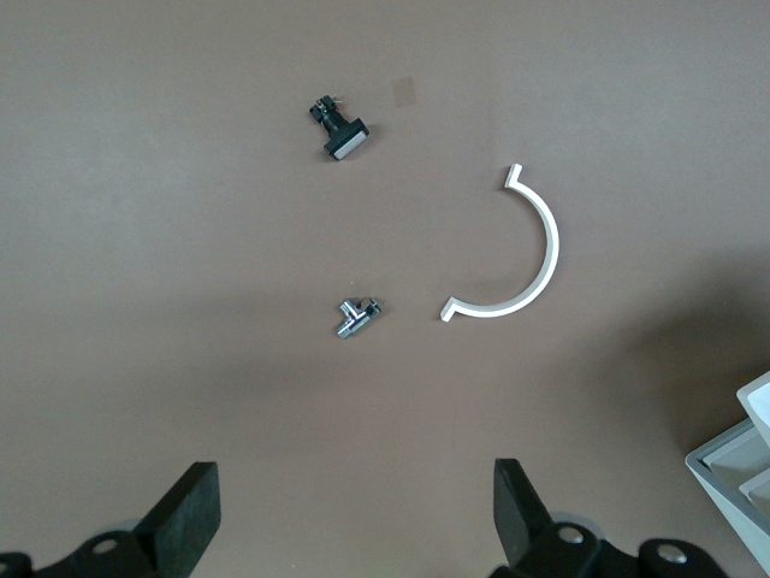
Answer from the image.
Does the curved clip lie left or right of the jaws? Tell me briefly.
My answer: right.

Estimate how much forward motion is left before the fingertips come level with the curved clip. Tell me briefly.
The curved clip is 382 mm ahead.

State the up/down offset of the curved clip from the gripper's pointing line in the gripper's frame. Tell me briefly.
The curved clip is 24 mm up.

